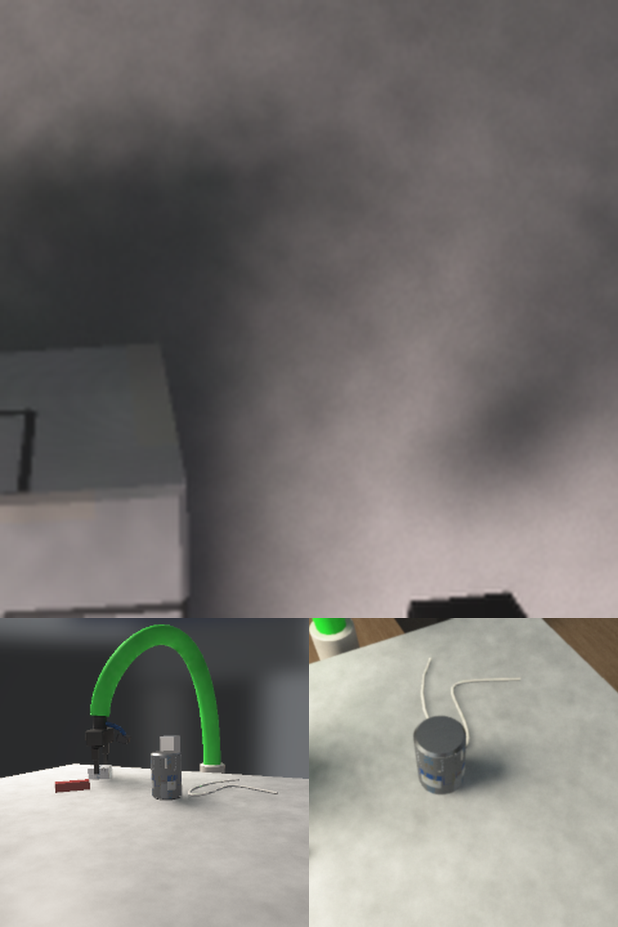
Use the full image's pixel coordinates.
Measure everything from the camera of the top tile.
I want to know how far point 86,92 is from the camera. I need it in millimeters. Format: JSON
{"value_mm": 112}
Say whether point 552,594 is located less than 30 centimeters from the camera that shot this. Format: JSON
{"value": true}
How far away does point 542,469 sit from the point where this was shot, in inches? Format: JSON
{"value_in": 5.7}
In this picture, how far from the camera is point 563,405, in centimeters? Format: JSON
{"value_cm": 14.1}
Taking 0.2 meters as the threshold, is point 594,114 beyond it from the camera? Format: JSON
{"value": false}
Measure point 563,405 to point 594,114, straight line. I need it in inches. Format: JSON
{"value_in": 1.6}
